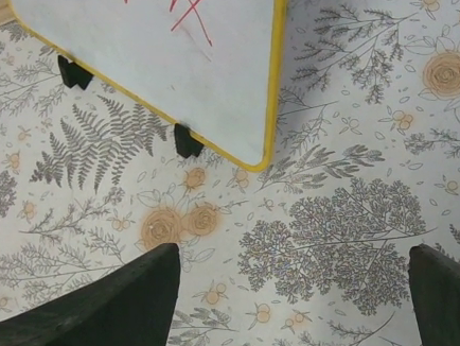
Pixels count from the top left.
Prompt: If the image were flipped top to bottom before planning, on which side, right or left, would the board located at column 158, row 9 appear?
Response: Left

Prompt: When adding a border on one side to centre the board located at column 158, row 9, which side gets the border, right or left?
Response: Left

